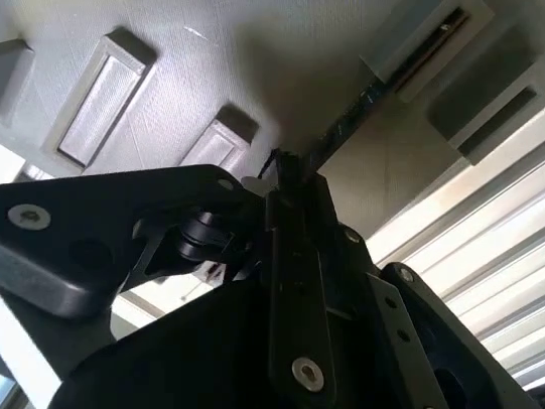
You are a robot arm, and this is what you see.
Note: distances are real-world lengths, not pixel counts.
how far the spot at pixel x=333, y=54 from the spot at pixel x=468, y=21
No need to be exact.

45 mm

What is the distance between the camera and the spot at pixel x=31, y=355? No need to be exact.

63 mm

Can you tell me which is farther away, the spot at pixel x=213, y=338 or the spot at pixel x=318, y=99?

the spot at pixel x=318, y=99

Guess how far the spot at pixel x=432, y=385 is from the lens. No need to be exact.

72 mm

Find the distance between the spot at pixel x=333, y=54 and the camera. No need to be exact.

144 mm

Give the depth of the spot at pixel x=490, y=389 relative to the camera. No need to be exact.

83 mm

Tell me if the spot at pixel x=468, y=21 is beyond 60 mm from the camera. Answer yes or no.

yes

